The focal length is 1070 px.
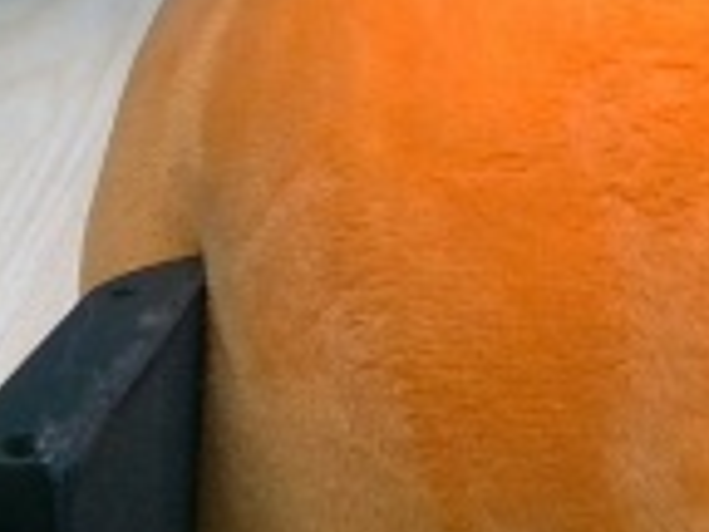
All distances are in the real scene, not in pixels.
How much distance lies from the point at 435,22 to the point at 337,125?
1.0 cm

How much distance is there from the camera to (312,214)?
0.078 m

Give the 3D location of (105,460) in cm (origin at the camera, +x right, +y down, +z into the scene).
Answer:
(-1.6, 1.3, 7.2)

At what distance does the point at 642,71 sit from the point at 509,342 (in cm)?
2.1

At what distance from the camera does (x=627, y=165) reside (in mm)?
71

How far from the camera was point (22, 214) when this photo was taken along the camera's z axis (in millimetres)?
217

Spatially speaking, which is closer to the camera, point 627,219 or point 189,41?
point 627,219

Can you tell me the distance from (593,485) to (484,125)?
0.025m

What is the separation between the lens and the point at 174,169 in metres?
0.090

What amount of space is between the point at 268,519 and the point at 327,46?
36mm

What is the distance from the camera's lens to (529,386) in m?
0.071

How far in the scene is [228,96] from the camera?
0.085m

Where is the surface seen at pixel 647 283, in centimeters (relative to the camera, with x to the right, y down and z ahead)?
(2.0, 0.1, 7.0)

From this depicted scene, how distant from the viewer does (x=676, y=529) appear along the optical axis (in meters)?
0.069

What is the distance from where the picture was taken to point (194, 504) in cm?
8.8

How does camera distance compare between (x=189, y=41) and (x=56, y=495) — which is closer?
(x=56, y=495)

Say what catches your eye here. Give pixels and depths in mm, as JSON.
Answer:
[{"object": "orange plush toy", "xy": [583, 278], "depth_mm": 70}]
